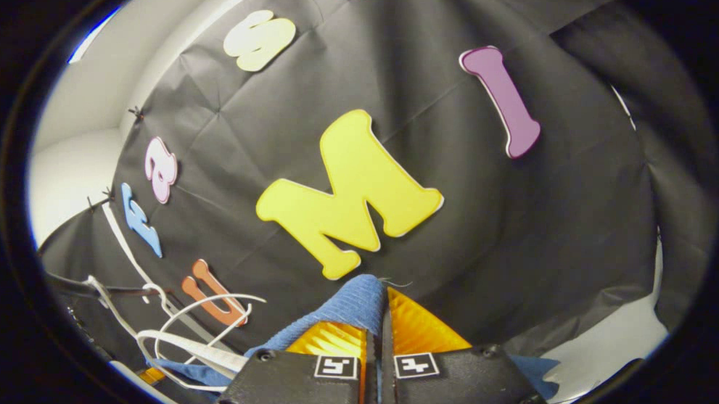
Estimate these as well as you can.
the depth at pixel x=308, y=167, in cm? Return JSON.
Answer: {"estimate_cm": 46.7}
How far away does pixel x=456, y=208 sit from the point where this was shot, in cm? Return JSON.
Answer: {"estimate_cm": 44.3}
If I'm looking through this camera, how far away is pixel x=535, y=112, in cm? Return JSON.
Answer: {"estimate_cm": 38.4}
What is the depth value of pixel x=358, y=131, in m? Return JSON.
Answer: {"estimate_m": 0.432}
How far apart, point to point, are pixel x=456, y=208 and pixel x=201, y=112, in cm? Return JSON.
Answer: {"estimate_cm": 71.2}
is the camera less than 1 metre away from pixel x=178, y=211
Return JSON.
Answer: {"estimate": true}
